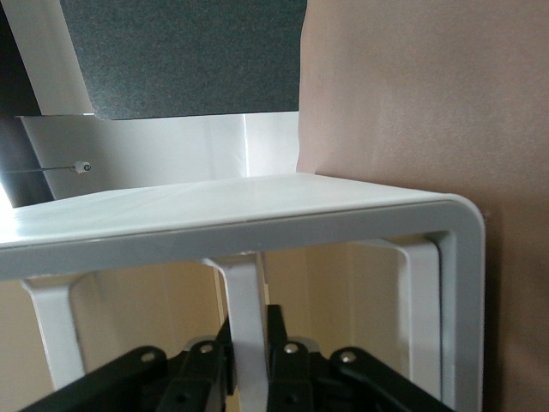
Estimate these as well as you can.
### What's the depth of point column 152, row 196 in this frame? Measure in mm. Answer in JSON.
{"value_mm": 254}

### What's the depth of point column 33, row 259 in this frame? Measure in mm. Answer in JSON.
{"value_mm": 106}

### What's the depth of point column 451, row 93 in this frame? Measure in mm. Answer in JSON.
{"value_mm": 145}

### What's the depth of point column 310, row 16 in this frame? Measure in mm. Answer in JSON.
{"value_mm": 407}

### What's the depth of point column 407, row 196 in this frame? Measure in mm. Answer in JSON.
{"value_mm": 118}

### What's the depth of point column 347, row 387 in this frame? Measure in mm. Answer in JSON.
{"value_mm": 102}

